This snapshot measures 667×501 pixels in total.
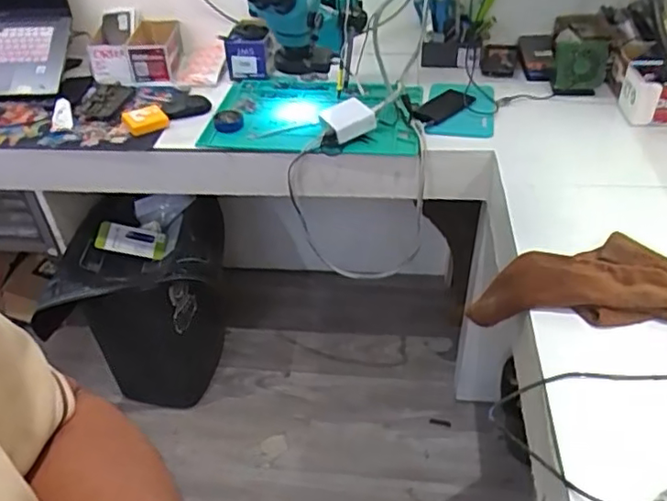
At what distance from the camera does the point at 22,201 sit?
138.6 centimetres

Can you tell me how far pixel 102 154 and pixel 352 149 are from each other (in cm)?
48.9

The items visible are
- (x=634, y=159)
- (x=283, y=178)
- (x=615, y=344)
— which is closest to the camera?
(x=615, y=344)

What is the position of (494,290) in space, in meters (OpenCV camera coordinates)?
(0.233, 0.058, 0.878)

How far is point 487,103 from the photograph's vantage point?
1242 mm

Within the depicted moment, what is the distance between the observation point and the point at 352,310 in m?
1.878

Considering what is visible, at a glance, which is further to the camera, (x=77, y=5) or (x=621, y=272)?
(x=77, y=5)

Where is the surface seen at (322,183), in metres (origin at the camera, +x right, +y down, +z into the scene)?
(-0.023, -0.133, 1.207)

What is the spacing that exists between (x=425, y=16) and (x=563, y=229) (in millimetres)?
514

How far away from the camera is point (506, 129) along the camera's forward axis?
1189 millimetres

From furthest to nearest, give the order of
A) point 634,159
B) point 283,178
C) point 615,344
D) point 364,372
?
point 364,372 > point 283,178 > point 634,159 > point 615,344

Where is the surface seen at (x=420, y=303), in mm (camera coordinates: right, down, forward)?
(271, 164, 1873)

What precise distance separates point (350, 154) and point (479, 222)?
298 millimetres

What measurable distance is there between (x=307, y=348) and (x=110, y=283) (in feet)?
2.220

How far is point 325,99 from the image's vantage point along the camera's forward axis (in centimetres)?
126.4

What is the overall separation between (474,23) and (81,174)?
85.9 cm

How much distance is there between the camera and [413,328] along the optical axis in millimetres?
1842

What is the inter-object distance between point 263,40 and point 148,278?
563 mm

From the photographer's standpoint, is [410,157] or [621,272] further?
[410,157]

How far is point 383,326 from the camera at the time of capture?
1.848 m

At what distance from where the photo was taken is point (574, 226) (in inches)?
44.19

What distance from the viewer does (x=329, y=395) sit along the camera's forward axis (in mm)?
1722
